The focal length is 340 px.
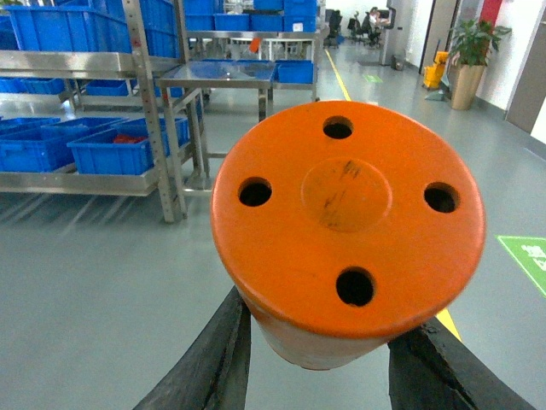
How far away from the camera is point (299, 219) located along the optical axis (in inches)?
2.59

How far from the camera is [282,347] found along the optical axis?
86mm

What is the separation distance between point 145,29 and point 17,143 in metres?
0.848

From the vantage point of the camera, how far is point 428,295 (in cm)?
6.5

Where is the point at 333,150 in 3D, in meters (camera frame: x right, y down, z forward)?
(0.010, -0.012, 0.067)

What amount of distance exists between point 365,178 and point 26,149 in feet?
6.804

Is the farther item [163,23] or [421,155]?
[163,23]

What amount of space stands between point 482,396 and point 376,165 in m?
0.046

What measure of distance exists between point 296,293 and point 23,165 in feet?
6.947

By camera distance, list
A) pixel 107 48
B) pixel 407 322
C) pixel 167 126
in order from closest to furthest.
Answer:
pixel 407 322 < pixel 107 48 < pixel 167 126

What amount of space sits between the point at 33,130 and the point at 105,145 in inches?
27.99

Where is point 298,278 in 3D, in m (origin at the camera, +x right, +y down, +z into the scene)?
(0.004, 0.012, 0.066)

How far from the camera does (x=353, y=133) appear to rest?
6.7cm

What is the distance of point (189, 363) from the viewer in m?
0.068

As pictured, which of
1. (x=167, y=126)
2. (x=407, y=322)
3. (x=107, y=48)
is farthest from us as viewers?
(x=167, y=126)

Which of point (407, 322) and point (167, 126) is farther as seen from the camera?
point (167, 126)

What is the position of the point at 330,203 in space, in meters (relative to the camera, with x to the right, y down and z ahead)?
(0.010, -0.002, 0.066)

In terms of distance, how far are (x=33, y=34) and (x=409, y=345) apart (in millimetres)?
1782

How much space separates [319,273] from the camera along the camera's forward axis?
0.215 ft

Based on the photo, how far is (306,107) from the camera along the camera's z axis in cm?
6.9

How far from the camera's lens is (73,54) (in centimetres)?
135.9

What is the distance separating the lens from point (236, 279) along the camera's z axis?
6.7 centimetres

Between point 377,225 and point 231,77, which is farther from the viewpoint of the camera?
point 231,77
